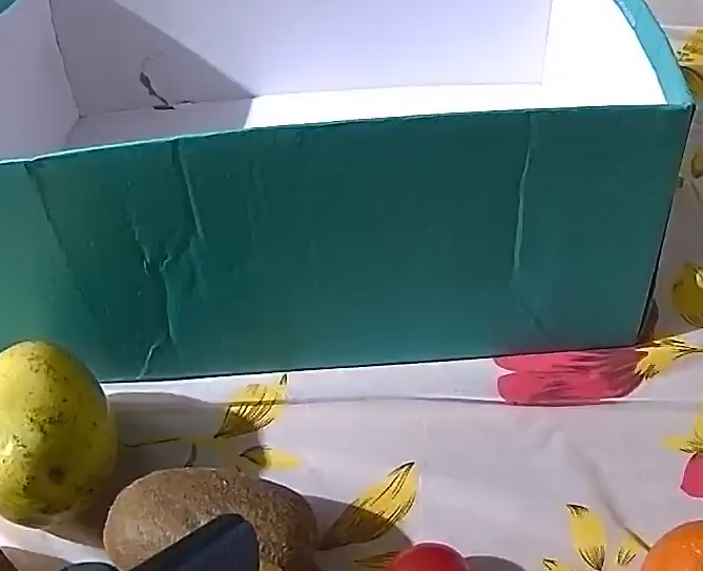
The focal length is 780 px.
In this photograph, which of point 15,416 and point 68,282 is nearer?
point 15,416

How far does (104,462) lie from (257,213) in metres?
0.092

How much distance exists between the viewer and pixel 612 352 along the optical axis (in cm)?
28.9

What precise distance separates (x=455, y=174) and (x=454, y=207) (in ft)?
0.042

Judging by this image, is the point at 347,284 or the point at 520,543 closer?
the point at 520,543

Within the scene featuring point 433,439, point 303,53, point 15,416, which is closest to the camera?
point 15,416

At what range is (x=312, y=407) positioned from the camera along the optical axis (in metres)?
0.284

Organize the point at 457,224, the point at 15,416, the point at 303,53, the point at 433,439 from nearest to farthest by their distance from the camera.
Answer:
the point at 15,416, the point at 457,224, the point at 433,439, the point at 303,53

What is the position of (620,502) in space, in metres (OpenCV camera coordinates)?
(0.089, 0.073, 0.244)

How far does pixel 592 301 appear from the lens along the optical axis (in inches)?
10.75

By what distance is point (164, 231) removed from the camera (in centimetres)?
24.7

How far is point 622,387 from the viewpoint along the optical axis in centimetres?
27.8

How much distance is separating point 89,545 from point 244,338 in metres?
0.093

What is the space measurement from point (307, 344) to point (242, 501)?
3.11 inches

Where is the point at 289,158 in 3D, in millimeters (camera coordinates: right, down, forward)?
(-19, -37, 228)

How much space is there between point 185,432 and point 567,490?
139 mm

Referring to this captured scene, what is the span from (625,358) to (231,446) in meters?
0.152

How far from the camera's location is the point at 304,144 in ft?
0.739

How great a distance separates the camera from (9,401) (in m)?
0.225

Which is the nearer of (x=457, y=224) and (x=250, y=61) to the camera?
(x=457, y=224)

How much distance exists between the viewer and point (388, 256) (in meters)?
0.257

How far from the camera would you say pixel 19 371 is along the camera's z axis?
23.3 cm

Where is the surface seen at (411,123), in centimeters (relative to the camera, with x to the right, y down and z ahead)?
(1.6, -4.6, 22.1)
